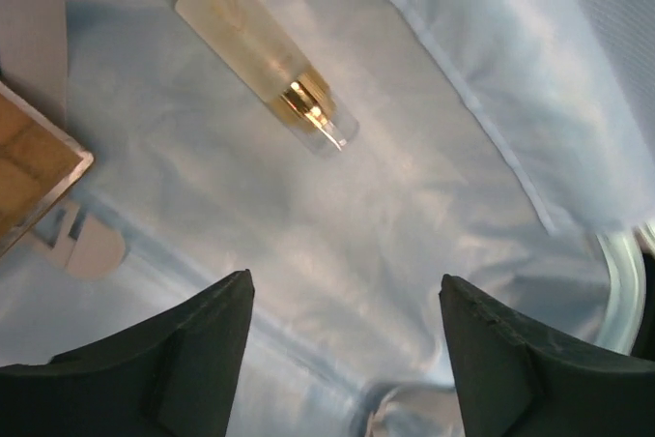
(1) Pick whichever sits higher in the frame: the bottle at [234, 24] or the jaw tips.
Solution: the bottle at [234, 24]
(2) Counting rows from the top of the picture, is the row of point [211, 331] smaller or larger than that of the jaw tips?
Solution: larger
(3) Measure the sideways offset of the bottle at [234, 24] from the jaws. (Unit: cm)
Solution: left by 6.2 centimeters
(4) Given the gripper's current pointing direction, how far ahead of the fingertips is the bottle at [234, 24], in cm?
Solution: 15.4 centimeters
